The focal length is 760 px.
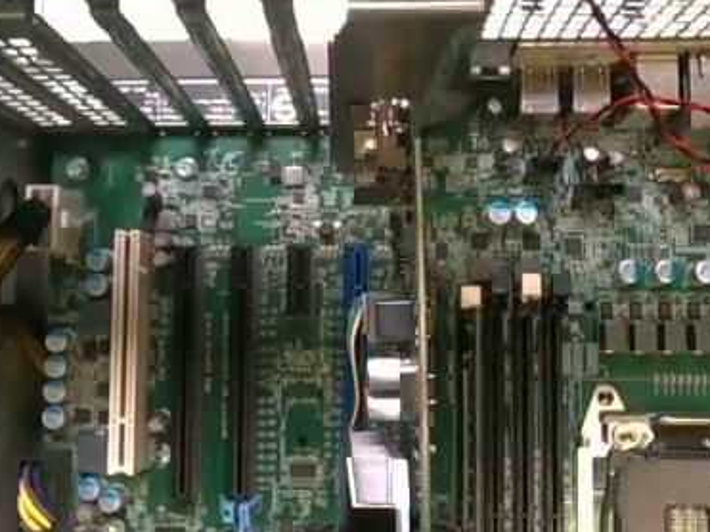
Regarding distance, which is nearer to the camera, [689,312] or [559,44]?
[559,44]

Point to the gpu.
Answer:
[385,374]

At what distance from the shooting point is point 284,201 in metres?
0.279

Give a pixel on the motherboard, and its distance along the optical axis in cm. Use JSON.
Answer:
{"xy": [284, 443], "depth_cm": 27.1}

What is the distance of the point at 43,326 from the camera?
0.905 ft

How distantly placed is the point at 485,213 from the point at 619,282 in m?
0.053

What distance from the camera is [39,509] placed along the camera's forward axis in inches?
9.22

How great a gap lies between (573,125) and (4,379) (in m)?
0.223

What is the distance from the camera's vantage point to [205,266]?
0.277m

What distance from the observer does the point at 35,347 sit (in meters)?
0.271

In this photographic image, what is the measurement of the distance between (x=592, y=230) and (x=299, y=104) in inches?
4.52

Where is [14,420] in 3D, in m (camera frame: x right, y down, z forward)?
(-0.122, 0.055, 0.263)

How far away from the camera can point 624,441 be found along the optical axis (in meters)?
0.265

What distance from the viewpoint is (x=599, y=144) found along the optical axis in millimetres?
277

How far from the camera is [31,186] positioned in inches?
10.11

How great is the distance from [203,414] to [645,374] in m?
0.159

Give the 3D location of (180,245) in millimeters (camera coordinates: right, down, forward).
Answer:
(-63, -7, 271)

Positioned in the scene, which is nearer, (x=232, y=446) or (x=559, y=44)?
(x=559, y=44)
